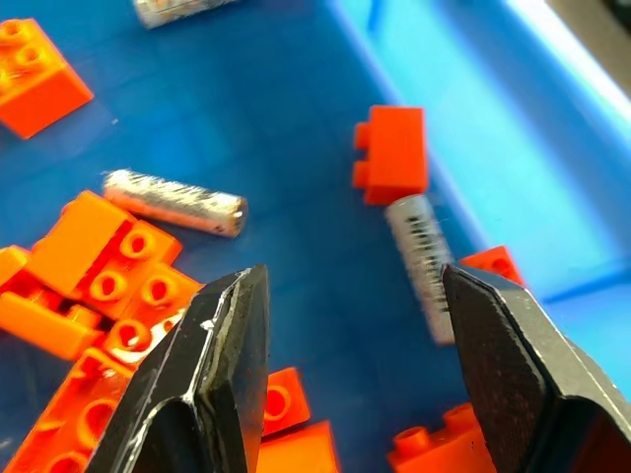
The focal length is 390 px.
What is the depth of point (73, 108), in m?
0.15
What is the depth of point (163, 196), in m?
0.13
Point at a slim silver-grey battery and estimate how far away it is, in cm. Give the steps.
Location: (150, 196)
Edges: (169, 222), (179, 182)
Size in the image = √((179 - 169)² + (222 - 182)²) = 41 px
Real size ≈ 1.3 cm
Depth = focal length × real size / size in the image = 390 × 1.3 / 41 = 12.4 cm
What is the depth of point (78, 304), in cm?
12.2
